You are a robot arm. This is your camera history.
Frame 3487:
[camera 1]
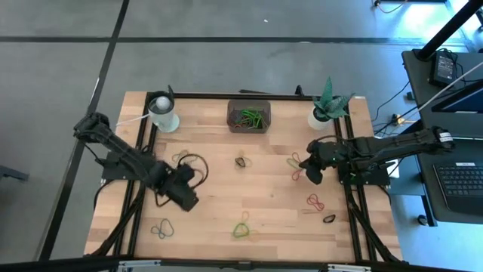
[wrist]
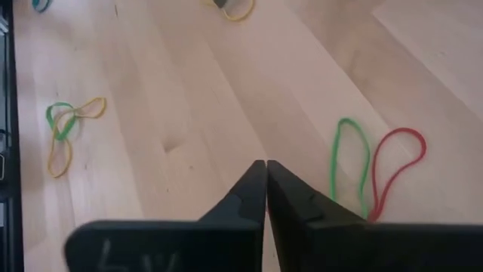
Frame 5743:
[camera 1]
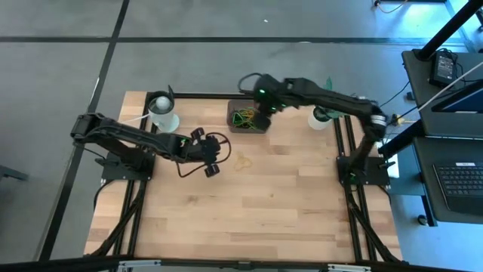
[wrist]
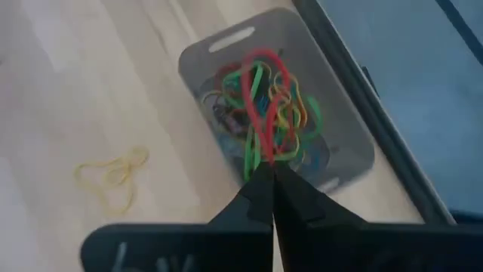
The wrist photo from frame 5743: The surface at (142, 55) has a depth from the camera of 33.1 cm.
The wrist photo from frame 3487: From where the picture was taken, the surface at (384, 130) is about 18.5 cm away.
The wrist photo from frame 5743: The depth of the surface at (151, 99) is 32.3 cm.
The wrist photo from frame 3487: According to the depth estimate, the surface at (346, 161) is 18.9 cm from the camera.
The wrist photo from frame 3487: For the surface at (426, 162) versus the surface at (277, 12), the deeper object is the surface at (277, 12).
